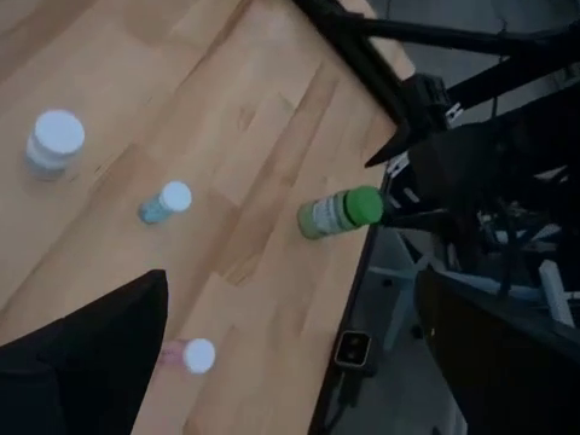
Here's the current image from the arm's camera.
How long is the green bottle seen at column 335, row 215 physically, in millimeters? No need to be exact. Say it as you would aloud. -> One hundred seven millimetres.
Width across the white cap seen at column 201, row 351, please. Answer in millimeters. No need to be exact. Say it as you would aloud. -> Twenty-five millimetres.
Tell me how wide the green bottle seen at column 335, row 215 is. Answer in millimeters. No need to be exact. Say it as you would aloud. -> Forty-five millimetres.
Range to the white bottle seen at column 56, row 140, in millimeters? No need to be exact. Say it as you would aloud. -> Two hundred seventy-six millimetres.
